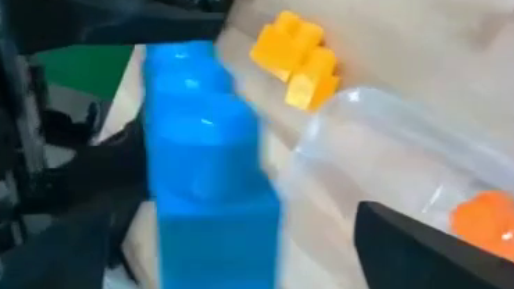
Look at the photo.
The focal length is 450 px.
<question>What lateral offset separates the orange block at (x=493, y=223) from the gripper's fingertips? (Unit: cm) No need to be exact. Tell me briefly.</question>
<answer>17cm right.</answer>
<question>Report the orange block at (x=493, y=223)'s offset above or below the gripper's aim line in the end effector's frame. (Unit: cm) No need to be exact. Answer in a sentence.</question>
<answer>Shift 8cm down.</answer>
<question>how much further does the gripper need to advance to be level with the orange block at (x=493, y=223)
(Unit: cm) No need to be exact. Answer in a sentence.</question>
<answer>The orange block at (x=493, y=223) is 14cm ahead.</answer>
